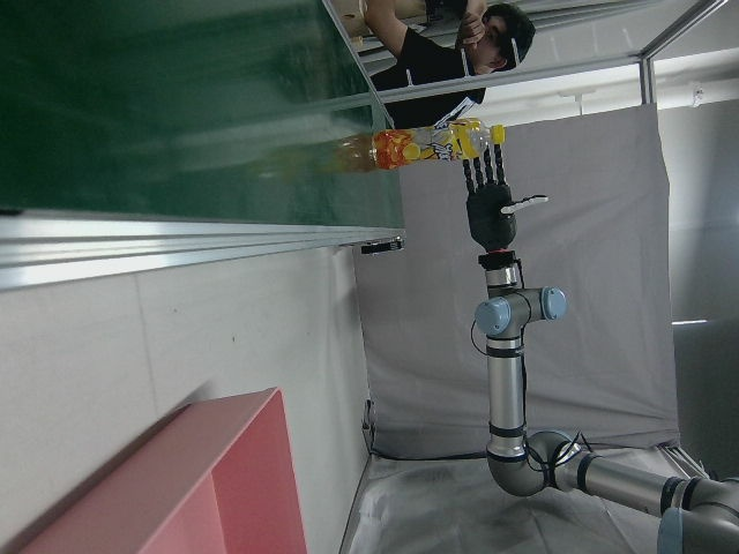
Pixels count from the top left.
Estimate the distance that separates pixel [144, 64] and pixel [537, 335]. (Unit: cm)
156
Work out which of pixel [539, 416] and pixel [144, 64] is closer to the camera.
pixel [144, 64]
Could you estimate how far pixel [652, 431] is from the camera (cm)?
160
